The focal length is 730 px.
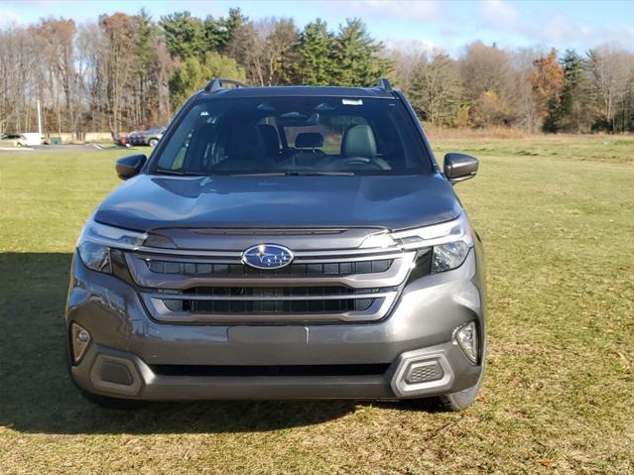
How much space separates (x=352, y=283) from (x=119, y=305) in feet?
3.18

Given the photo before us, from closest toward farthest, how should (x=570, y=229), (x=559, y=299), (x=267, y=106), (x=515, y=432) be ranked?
(x=515, y=432) < (x=267, y=106) < (x=559, y=299) < (x=570, y=229)

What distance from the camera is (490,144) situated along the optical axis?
178ft

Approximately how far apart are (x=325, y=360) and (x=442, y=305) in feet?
1.75

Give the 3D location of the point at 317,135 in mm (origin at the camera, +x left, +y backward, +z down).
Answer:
(-6, -4500, -631)

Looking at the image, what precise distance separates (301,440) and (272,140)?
5.92ft

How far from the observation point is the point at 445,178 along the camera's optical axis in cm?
390

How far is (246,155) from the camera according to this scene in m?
4.21

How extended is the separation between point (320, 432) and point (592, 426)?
1.31 meters

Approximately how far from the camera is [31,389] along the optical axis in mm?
4058

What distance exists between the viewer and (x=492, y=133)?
71.7 metres

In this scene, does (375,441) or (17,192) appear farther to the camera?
(17,192)

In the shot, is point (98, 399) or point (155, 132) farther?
point (155, 132)

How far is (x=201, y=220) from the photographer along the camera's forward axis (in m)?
3.04

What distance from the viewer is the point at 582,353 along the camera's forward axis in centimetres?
466

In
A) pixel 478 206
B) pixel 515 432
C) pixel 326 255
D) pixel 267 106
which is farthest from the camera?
pixel 478 206

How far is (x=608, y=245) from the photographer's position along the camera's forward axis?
9.08 meters

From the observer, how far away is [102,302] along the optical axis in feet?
10.0

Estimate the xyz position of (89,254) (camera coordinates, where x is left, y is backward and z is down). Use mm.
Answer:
(994, -3187, 74)

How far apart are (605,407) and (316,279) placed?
1864mm

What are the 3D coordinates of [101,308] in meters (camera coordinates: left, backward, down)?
(0.90, -3.06, 0.30)

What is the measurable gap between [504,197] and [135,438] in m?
13.2

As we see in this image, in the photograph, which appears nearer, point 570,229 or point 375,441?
point 375,441
